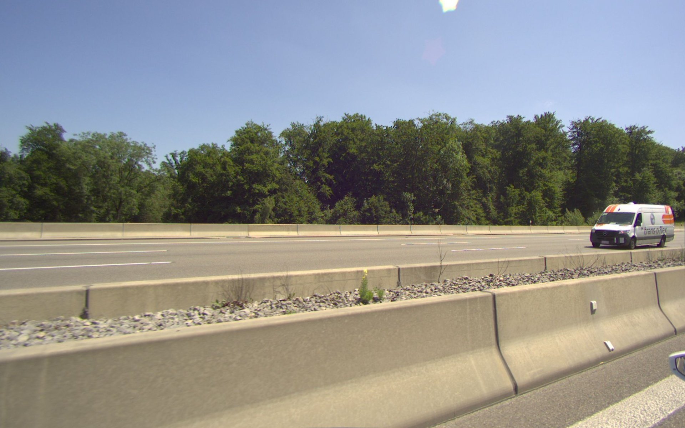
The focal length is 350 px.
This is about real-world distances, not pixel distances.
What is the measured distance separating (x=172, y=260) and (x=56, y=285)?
3.70 meters

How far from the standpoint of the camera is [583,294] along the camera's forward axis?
13.4ft

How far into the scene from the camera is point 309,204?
60.8 m

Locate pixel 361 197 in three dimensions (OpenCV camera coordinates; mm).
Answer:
(3177, -3651, 68244)

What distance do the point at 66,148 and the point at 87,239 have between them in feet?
204

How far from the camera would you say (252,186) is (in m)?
56.0

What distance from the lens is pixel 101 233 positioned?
19124 millimetres

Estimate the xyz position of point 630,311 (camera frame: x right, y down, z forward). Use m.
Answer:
(3.70, 1.19, 4.56)

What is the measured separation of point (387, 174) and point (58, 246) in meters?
67.0

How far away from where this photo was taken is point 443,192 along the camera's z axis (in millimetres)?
69294

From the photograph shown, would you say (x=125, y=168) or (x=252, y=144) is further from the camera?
(x=125, y=168)

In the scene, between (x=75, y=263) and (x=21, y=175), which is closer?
(x=75, y=263)

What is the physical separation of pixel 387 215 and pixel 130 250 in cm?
5368

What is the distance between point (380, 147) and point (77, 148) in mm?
57278

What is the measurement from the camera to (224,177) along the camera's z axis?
56.3 m

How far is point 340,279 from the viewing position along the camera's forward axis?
174 inches

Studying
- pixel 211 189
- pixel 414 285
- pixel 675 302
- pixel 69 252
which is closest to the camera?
pixel 414 285

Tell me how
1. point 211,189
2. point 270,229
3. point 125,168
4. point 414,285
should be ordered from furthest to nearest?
point 125,168
point 211,189
point 270,229
point 414,285

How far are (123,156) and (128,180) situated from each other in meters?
4.91

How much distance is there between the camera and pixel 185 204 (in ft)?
189

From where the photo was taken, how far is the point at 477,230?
34275 mm

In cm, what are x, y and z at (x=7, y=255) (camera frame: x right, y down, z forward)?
(-1033, 114, 1074)

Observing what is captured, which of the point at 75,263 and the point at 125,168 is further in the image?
the point at 125,168
